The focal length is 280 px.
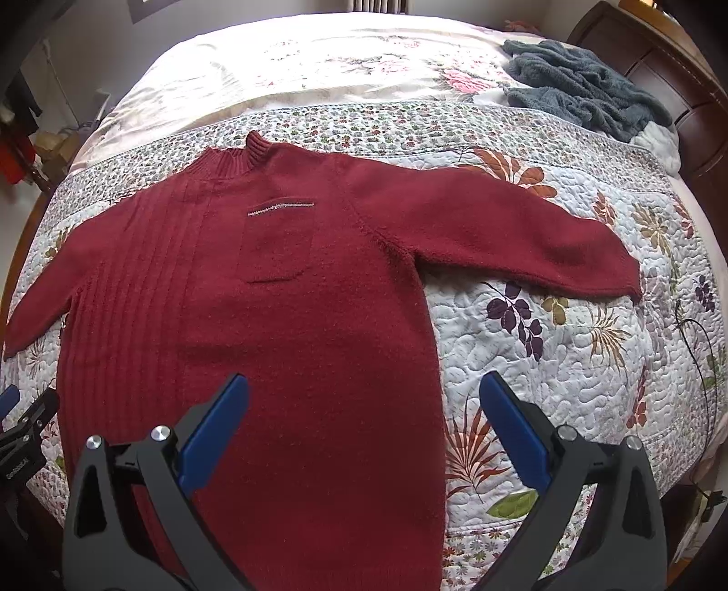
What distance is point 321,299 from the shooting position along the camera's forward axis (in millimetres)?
264

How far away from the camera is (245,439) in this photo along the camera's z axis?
0.211 metres

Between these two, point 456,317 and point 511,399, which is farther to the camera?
point 456,317

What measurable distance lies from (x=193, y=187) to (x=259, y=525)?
42.5cm

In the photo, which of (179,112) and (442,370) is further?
(179,112)

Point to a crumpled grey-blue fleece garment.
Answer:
(587,96)

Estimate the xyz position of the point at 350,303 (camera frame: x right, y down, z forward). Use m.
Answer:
(-0.014, 0.003, 0.264)

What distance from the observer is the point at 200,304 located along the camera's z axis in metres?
0.254

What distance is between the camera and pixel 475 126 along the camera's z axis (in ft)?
1.241

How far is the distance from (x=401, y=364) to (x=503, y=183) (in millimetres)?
272

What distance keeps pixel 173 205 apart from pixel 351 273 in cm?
28.3

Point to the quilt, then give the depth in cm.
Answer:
(569, 364), 24.9 cm

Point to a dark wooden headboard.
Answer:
(660,77)

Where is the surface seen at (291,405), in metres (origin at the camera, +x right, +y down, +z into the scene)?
(-0.064, 0.092, 0.227)

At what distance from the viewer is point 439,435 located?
0.221 m

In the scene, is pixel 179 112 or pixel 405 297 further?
pixel 179 112

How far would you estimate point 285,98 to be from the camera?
0.427 meters

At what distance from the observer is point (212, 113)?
1.333ft

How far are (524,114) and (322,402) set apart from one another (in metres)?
0.598

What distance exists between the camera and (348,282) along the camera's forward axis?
0.891 ft
